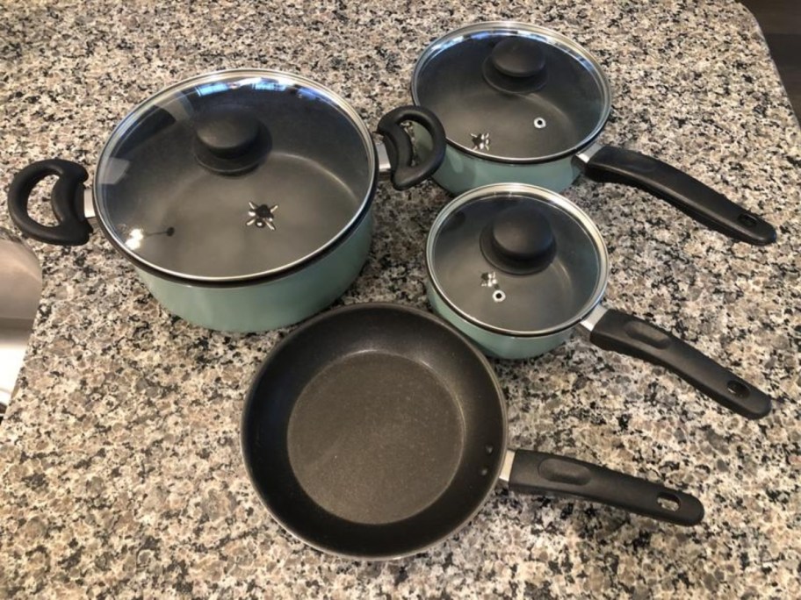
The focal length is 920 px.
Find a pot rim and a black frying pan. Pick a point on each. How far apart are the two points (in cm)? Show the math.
Pot rim: pixel (218, 78), depth ≈ 73.0 cm
Black frying pan: pixel (400, 438), depth ≈ 69.5 cm
Offset in the image plane ≈ 31.7 cm
Depth offset = 73.0 − 69.5 = 3.5 cm
Total distance = √(offset in the image plane² + depth offset²) = √(31.7² + 3.5²) = 31.9 cm
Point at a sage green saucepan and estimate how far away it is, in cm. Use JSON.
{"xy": [237, 196], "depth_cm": 69.6}
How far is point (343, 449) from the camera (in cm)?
69.0
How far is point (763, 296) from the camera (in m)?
0.763
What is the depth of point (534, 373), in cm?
73.0
